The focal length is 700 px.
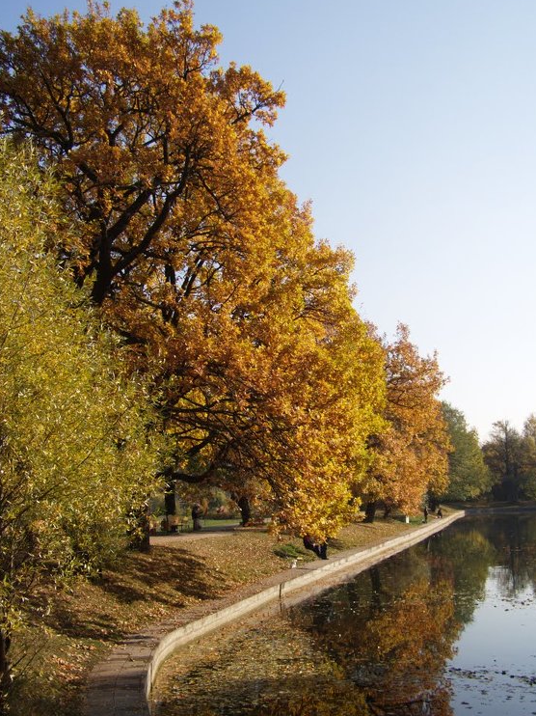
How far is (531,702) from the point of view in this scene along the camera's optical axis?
1260 centimetres

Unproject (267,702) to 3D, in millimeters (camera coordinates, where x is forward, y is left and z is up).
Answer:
(12263, 8, -6079)

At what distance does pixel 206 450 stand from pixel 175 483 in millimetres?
4022

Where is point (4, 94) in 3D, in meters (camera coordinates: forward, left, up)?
(18.98, 7.18, 7.18)

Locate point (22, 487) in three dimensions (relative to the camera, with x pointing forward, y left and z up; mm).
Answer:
(8577, 3030, -1601)

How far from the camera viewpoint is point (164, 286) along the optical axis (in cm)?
1995

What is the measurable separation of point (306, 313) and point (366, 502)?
1235 inches

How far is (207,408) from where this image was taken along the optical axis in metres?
18.9

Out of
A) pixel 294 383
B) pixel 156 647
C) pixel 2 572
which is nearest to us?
pixel 2 572

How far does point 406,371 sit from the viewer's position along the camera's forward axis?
4878 centimetres

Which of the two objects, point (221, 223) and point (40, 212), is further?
point (221, 223)

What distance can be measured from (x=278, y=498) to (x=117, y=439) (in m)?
7.69

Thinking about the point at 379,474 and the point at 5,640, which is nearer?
the point at 5,640

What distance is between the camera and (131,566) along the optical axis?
2098 centimetres

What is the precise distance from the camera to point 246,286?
19.6 metres

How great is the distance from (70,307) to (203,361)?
6.23 metres

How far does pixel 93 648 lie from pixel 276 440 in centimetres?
657

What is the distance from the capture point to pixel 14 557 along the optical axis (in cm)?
887

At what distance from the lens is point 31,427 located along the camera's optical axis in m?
8.60

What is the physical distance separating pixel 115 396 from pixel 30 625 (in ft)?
18.0

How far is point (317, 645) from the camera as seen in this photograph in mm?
17211

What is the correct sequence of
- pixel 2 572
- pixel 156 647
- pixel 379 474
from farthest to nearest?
1. pixel 379 474
2. pixel 156 647
3. pixel 2 572
